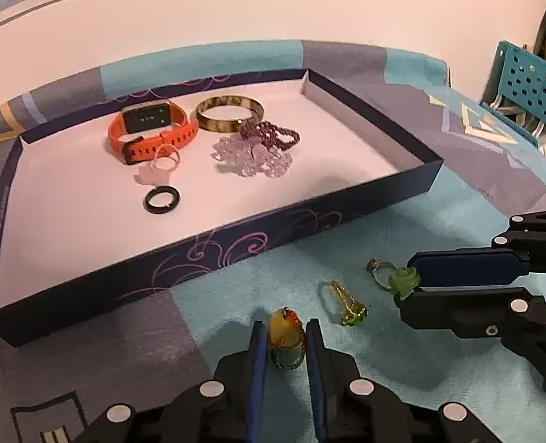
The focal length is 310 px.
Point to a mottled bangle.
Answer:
[230,113]

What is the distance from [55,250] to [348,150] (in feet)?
0.746

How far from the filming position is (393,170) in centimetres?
23.4

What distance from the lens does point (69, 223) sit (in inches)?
6.42

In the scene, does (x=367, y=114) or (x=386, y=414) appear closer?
(x=386, y=414)

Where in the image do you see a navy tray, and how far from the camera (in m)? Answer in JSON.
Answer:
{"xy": [182, 269], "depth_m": 0.137}

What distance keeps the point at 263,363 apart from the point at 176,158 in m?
0.169

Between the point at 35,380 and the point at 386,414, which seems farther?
the point at 35,380

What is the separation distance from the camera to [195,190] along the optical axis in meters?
0.193

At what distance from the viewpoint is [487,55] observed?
585 mm

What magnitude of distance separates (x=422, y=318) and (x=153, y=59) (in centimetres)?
34.5

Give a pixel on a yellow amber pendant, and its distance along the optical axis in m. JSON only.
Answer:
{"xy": [285, 336], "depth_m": 0.117}

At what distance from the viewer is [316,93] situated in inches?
11.98

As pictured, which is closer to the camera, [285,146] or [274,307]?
[274,307]

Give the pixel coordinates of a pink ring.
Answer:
[163,165]

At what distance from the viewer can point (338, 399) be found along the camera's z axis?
0.071 m

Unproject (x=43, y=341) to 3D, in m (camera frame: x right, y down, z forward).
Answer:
(-0.116, 0.056, 0.112)

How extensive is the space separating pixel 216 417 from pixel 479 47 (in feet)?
2.886

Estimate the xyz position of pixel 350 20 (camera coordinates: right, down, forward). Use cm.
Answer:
(11.4, -31.0, 38.4)

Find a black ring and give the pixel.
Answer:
(162, 200)

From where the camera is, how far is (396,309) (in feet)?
0.475

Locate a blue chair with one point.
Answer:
(531,85)

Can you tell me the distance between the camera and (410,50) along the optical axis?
47.1 cm
